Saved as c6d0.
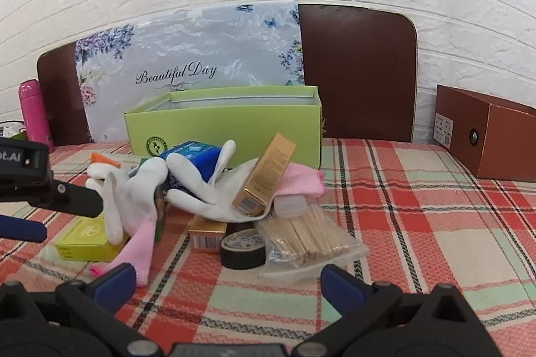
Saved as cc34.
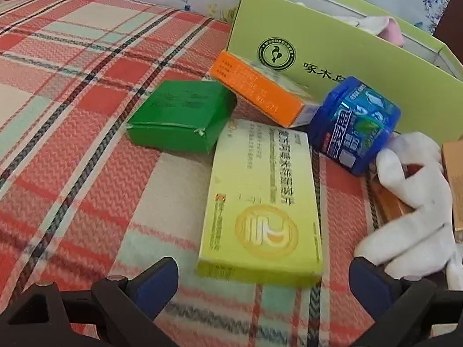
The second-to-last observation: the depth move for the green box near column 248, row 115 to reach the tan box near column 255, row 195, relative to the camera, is closer
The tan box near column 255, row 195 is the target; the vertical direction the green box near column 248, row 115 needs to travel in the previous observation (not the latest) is down.
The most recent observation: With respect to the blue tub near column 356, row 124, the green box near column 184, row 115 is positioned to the left in the frame.
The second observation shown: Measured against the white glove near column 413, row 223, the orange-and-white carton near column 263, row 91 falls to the left in the image.
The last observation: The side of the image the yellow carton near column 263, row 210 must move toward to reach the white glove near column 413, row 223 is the right.
